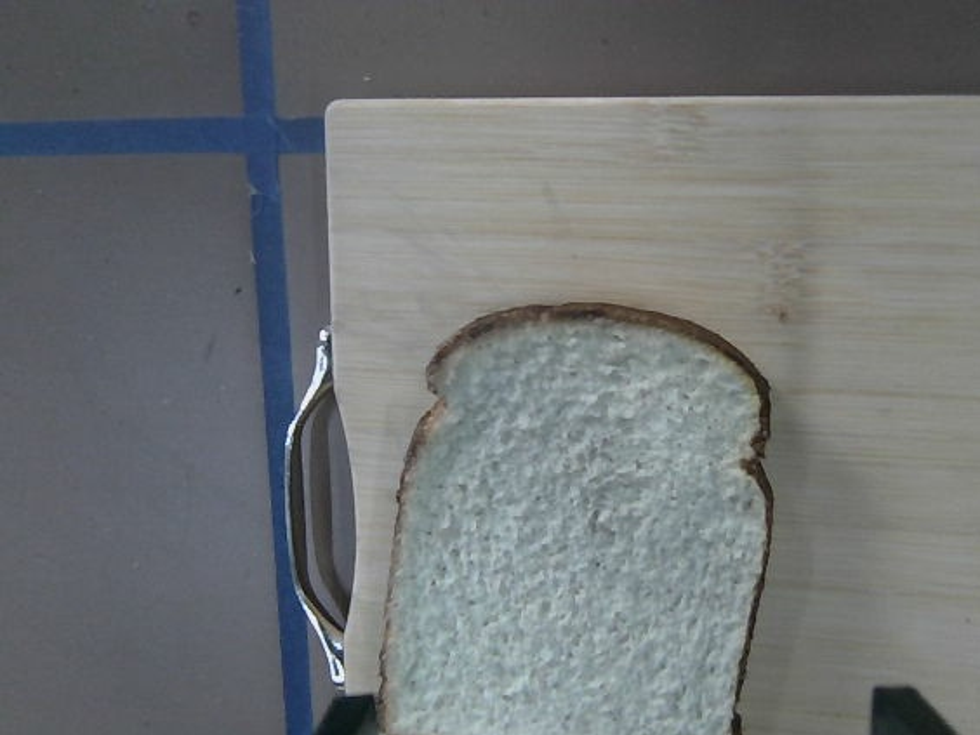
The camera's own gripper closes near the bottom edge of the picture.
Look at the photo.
* **the bread depth along approach from fingertips (millimeters):** 56
* **the bread alignment move from the tool axis (millimeters; count right and down as positive):** (-6, -32)
